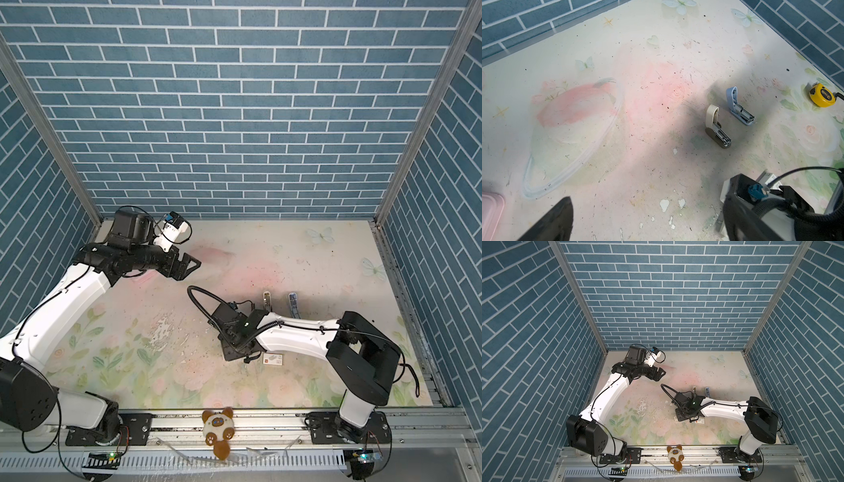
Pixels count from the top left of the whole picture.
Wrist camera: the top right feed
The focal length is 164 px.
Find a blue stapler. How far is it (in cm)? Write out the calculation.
Location: (739, 108)
Edges: (727, 88), (749, 125)
Span in pixels = sqrt((749 - 727)^2 + (125 - 88)^2) = 43 px
True span ≈ 10.8 cm
Depth = focal length * true span / span in pixels = 164 * 10.8 / 43 = 41.2 cm
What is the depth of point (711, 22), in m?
0.528
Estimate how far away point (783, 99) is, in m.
0.460
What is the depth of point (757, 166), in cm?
37.8
